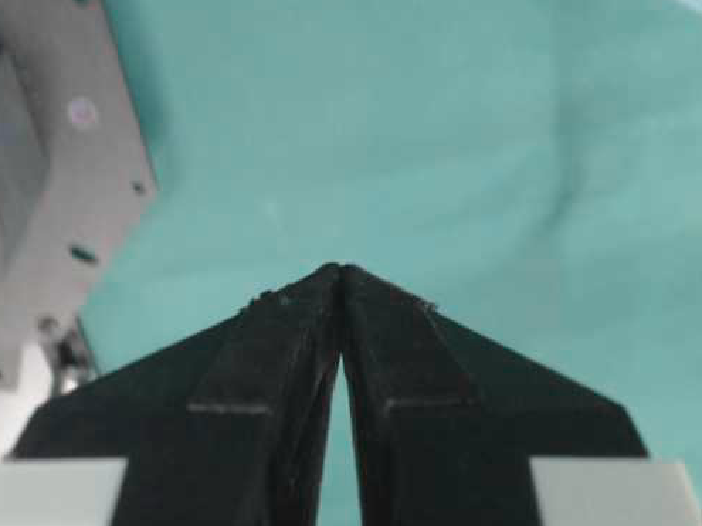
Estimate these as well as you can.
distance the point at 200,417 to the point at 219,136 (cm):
29.9
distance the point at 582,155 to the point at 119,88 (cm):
20.6
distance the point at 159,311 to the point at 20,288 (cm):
6.3
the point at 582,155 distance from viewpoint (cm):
41.2
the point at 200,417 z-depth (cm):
9.4
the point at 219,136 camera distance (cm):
38.1
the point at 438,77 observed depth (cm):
38.3
